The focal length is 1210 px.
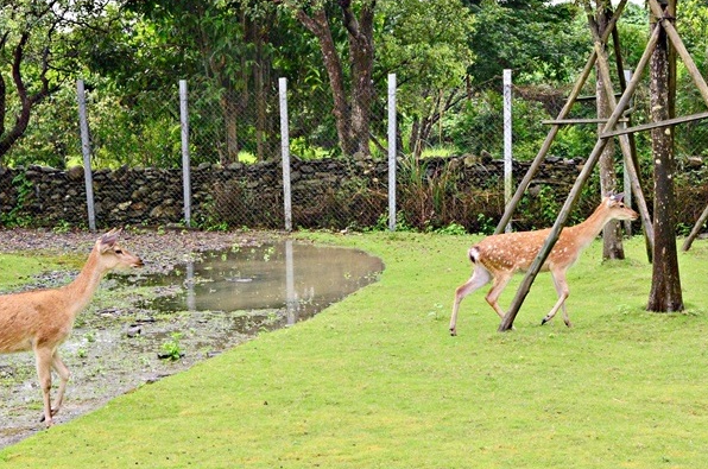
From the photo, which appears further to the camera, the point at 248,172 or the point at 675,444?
the point at 248,172

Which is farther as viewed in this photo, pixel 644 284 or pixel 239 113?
pixel 239 113

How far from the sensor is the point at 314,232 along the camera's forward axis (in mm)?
17928

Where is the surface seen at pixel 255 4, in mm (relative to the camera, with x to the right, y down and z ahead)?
(-1674, -3933, 20682)

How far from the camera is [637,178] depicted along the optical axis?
33.2 feet

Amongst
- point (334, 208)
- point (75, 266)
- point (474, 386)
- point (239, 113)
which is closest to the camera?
point (474, 386)

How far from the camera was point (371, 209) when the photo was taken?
713 inches

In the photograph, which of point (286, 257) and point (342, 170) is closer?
point (286, 257)

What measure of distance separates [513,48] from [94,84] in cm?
813

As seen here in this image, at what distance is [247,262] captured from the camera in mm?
14676

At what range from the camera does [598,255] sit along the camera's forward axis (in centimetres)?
1334

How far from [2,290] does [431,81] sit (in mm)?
11845

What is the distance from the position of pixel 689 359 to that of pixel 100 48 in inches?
662

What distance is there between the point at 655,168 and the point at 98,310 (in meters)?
5.03

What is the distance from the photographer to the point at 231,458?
5.82m

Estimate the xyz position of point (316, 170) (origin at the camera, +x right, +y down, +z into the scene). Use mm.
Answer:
(-577, -986, 18647)

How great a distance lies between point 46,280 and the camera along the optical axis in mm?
12582

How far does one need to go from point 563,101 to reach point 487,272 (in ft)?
31.7

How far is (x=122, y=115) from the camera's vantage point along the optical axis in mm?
22198

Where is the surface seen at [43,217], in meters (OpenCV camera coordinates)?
(-5.01, -0.27, 19.45)

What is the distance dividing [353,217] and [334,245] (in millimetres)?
1969

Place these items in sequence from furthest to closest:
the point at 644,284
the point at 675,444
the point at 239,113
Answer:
the point at 239,113, the point at 644,284, the point at 675,444

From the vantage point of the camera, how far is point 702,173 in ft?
53.4
